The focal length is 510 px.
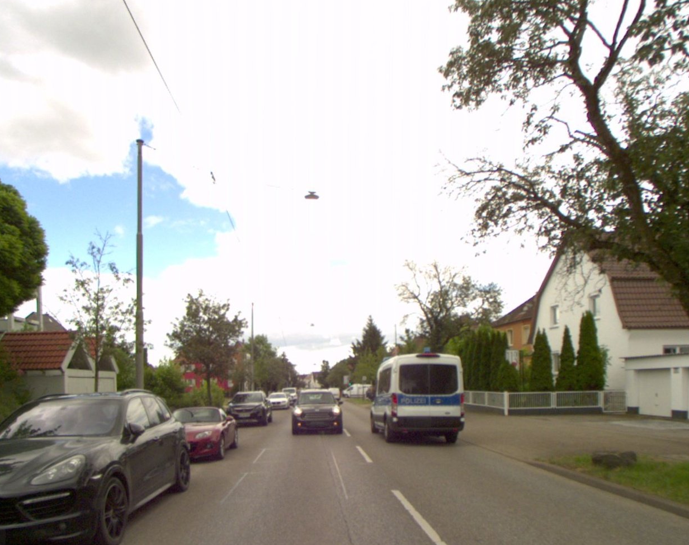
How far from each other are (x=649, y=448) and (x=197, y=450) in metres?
10.6

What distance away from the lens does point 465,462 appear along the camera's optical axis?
36.5ft

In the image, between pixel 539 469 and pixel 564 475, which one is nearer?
pixel 564 475

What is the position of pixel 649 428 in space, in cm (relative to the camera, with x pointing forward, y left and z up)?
(1902, -1117, -575)

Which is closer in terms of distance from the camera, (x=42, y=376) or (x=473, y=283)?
(x=42, y=376)

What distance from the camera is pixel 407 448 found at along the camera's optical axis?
13.4 m

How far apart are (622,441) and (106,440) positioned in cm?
1314

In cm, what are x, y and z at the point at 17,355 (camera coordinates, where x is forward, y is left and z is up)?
(1674, 1149, -275)

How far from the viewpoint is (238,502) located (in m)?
7.06

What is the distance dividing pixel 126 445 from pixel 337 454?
7425mm

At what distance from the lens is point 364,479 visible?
871 centimetres

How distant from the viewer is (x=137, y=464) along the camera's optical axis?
18.3 feet

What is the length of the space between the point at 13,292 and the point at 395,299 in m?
17.5

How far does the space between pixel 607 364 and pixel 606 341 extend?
8.91 ft

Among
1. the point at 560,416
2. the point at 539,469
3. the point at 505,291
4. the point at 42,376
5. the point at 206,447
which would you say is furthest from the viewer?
the point at 505,291

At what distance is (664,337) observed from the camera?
87.6 ft

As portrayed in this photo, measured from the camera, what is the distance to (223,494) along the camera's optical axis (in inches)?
299

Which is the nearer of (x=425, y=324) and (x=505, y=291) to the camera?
(x=505, y=291)

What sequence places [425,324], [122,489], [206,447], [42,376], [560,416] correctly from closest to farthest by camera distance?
[122,489]
[206,447]
[42,376]
[560,416]
[425,324]

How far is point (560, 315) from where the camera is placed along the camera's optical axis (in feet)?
106

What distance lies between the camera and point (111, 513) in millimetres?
4577

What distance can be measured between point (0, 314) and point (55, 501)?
573 inches

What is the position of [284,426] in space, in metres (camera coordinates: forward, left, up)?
(22.16, 2.79, -6.87)
